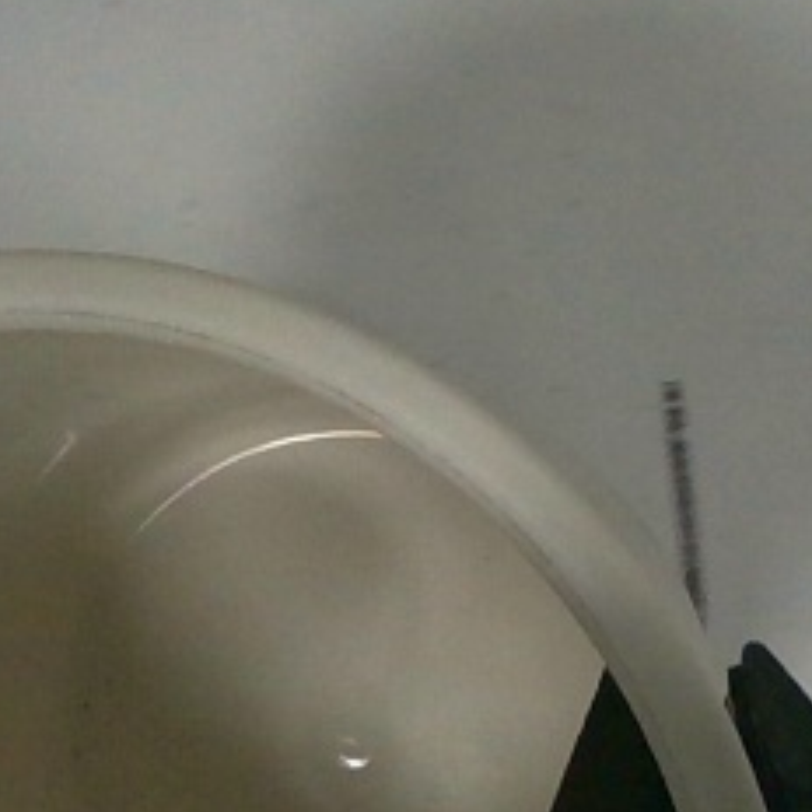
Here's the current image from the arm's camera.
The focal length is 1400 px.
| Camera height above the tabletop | 197 millimeters |
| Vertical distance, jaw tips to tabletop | 94 millimeters |
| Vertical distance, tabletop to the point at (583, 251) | 0 millimeters |
